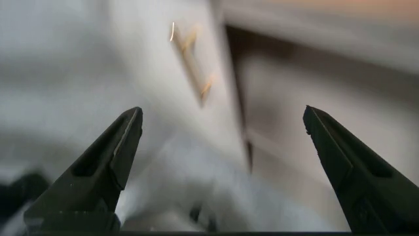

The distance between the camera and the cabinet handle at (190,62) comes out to 33.0 centimetres.
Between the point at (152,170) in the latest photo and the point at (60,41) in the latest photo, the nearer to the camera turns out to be the point at (60,41) in the latest photo.
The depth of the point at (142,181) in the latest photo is 98.2 centimetres.
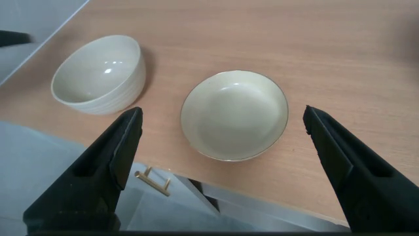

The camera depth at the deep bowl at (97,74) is 38.9 centimetres.
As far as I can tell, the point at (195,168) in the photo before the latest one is 92.5 centimetres from the camera.
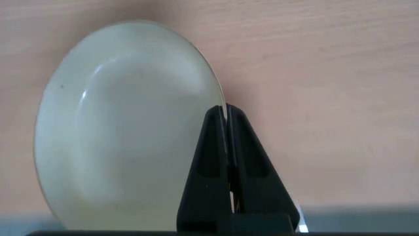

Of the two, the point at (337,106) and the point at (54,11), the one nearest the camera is the point at (337,106).
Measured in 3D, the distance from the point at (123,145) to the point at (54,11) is 13.5 centimetres.
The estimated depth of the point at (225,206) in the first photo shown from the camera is 82.3 centimetres.
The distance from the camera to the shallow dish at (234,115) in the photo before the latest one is 28.2 centimetres.
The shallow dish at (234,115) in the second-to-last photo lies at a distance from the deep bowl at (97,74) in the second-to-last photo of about 26.6 centimetres.
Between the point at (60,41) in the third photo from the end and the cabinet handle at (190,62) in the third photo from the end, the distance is 41.4 centimetres.
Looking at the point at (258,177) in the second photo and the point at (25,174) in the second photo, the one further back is the point at (25,174) in the second photo.
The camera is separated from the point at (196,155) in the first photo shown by 94.9 centimetres.
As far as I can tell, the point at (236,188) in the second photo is 22.3 centimetres from the camera.
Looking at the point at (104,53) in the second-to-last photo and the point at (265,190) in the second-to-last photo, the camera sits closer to the point at (265,190) in the second-to-last photo.
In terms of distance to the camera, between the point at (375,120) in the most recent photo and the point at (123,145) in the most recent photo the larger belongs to the point at (123,145) in the most recent photo.
